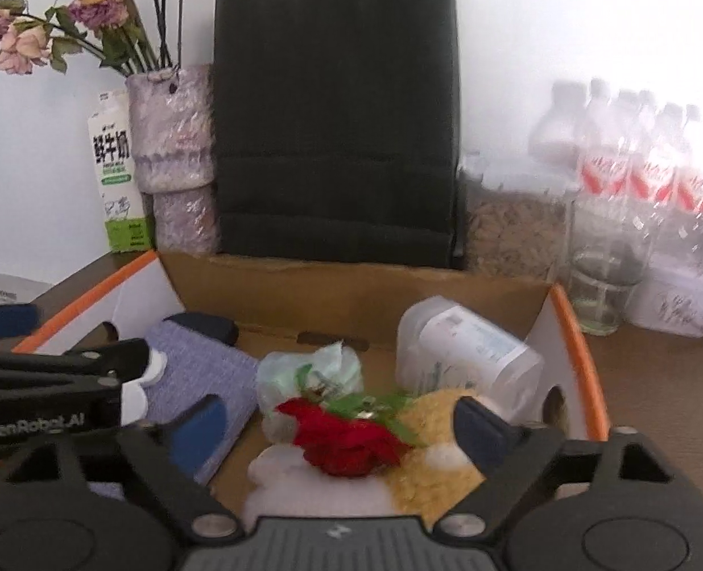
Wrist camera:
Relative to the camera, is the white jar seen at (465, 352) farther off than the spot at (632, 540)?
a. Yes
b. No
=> a. Yes
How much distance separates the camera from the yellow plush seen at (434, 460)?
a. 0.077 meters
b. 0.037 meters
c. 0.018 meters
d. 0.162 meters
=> d. 0.162 meters
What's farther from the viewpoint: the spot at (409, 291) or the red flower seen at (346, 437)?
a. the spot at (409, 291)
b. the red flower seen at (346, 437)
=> a. the spot at (409, 291)
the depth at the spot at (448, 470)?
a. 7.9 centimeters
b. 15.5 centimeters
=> b. 15.5 centimeters
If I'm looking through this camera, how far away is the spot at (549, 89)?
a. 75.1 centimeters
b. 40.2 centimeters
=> b. 40.2 centimeters
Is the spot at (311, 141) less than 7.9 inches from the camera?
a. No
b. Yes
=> a. No
